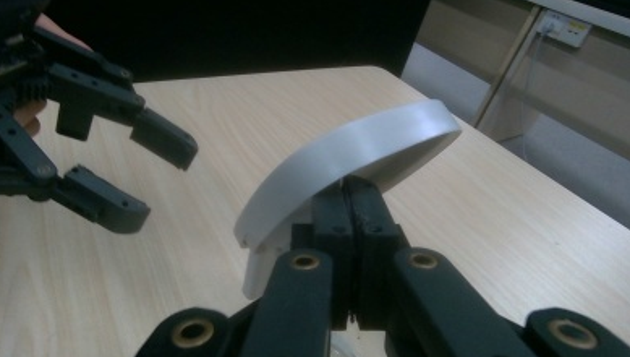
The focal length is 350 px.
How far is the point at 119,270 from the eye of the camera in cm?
23.7

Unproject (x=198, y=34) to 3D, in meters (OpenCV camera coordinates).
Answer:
(-0.288, -0.353, 0.861)

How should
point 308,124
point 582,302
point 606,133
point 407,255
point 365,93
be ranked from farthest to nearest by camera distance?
point 606,133
point 365,93
point 308,124
point 582,302
point 407,255

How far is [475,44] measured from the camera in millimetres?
1654

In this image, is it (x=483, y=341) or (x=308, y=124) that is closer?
(x=483, y=341)

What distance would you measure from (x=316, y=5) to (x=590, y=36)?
1059 millimetres

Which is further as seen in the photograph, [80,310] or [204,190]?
[204,190]

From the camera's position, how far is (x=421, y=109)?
0.110 m

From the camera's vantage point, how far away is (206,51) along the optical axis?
897mm

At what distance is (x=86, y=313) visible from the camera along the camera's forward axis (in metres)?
0.210

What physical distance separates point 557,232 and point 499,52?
57.83 inches

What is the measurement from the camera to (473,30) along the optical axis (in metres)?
1.638

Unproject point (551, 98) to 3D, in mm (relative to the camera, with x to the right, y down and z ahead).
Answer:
(991, -337, 1487)

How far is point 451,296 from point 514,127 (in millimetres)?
2154

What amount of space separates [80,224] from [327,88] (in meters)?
0.366

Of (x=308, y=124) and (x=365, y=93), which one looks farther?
(x=365, y=93)

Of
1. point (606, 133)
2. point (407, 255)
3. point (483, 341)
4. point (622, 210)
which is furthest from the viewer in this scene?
point (622, 210)

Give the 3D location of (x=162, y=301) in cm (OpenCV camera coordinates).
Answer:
(-9.9, 8.0, 22.6)

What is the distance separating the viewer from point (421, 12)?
1271 millimetres

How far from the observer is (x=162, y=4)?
778mm

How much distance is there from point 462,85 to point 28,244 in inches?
91.87

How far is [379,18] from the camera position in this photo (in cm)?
118.6

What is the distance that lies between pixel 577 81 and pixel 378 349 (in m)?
1.606
